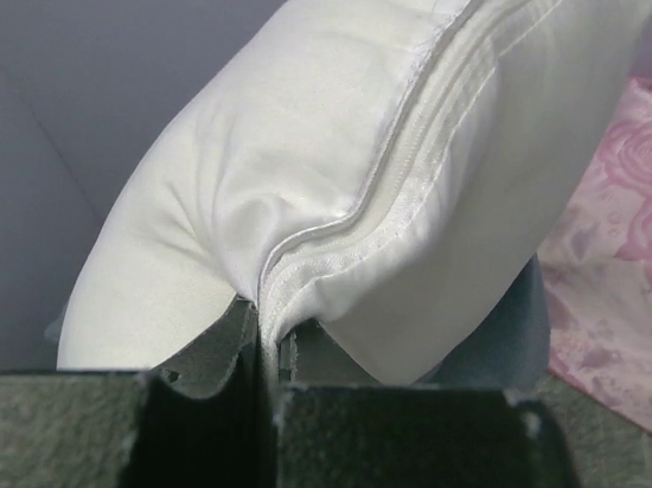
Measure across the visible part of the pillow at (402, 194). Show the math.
Actual size ≈ 14.8 cm
Opposite edges: (228, 64), (513, 276)
Size in the image = √((513 − 228)² + (276 − 64)²) = 355 px
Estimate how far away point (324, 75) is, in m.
0.149
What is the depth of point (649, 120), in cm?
57.0
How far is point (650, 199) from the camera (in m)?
0.511
